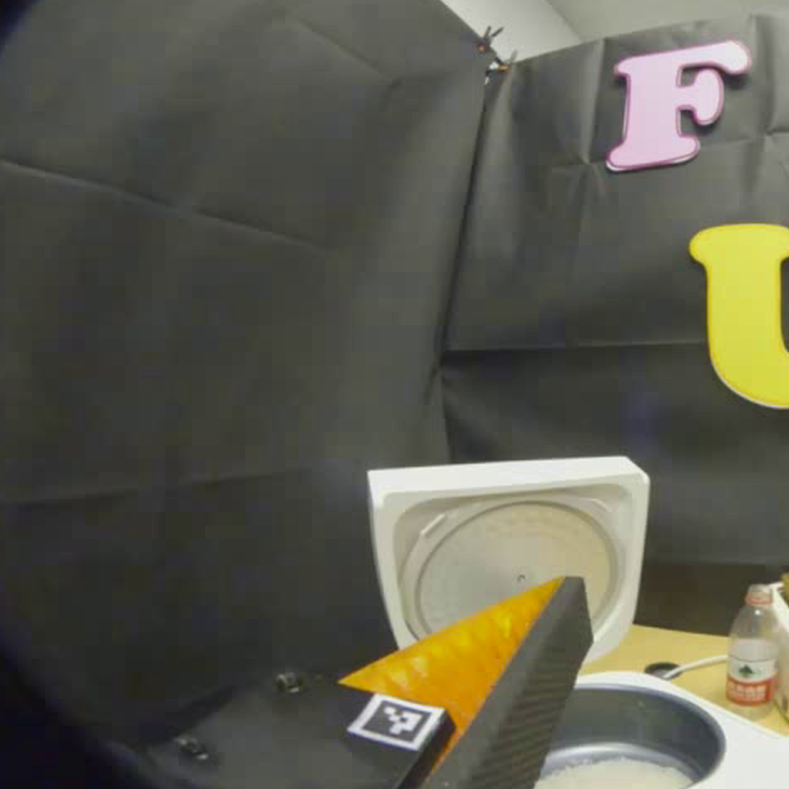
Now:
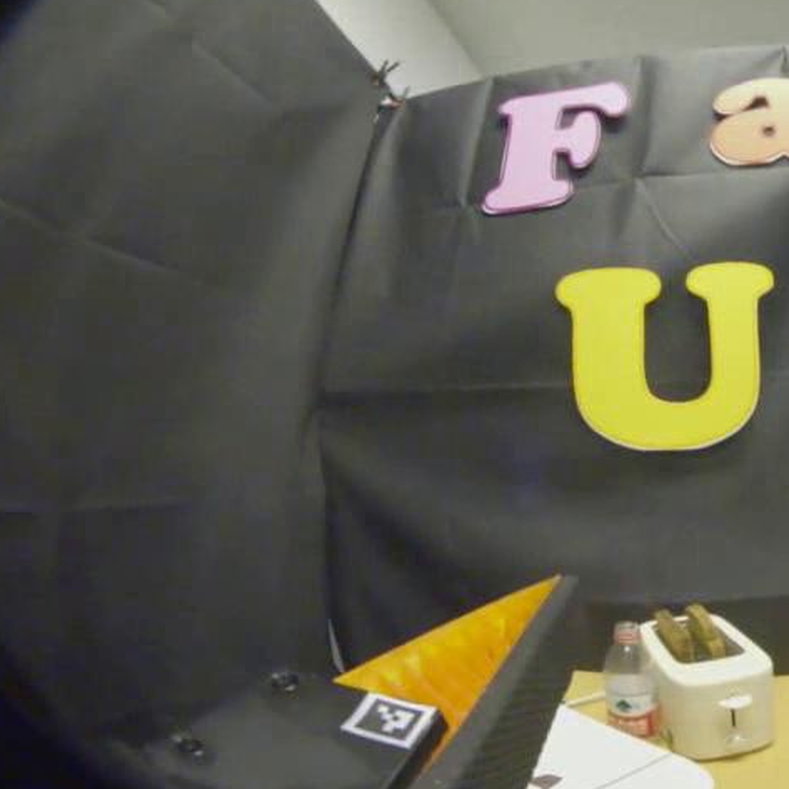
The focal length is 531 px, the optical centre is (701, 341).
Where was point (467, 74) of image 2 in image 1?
[572, 38]
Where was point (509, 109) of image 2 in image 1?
[626, 68]
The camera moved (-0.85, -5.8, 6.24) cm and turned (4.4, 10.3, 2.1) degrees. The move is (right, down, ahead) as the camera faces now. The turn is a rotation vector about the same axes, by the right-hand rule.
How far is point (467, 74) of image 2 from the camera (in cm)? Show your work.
Match in image 1: (572, 38)
Lens distortion: too large to triangulate
Depth ≈ 238.4 cm
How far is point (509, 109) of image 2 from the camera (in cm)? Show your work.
Match in image 1: (626, 68)
Lens distortion: too large to triangulate
Depth ≈ 96.6 cm
